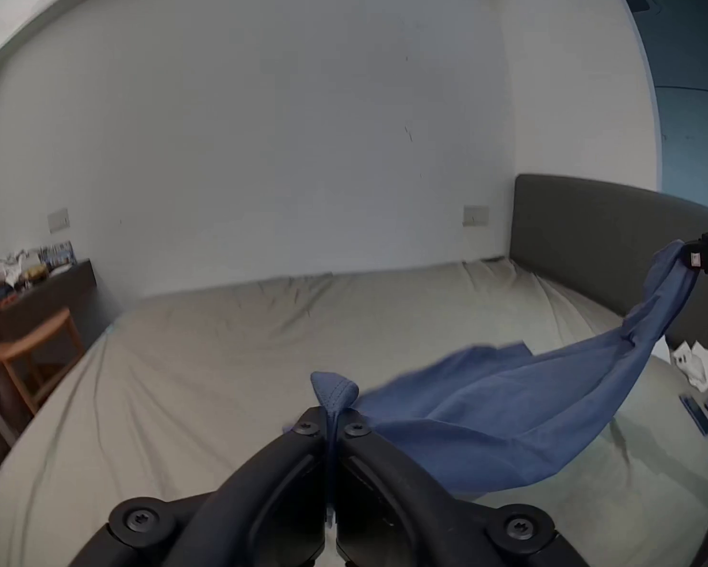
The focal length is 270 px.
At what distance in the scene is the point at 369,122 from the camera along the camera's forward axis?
106.3 centimetres

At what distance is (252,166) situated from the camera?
1016 mm

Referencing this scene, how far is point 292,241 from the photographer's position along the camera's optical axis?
3.830ft

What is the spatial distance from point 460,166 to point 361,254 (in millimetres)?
670

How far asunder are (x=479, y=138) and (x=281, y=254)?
115.5 cm

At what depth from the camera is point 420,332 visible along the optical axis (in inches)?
30.32

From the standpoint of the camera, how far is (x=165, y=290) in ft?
3.585

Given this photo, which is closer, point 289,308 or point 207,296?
point 289,308

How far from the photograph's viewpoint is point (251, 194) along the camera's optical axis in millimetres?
1057

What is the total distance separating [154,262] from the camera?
103.7 cm

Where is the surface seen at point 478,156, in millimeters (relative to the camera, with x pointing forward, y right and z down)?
(1224, 650, -653)

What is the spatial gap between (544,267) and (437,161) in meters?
0.746

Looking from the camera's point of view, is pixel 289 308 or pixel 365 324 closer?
pixel 365 324

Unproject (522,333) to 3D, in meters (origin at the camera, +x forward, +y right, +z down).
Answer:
(0.727, 0.517, 0.148)

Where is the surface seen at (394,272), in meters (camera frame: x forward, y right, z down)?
(1.265, 0.188, -0.052)

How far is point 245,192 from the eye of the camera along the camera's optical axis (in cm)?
104.7

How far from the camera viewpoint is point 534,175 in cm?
112.2

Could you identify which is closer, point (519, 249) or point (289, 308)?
point (289, 308)

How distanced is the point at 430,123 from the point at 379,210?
49.8 cm

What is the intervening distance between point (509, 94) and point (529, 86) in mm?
146

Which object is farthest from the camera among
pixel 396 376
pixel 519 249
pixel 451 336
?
pixel 519 249

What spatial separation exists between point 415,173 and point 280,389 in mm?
1077

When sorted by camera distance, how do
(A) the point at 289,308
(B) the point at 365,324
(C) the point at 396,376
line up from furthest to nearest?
(A) the point at 289,308 > (B) the point at 365,324 > (C) the point at 396,376
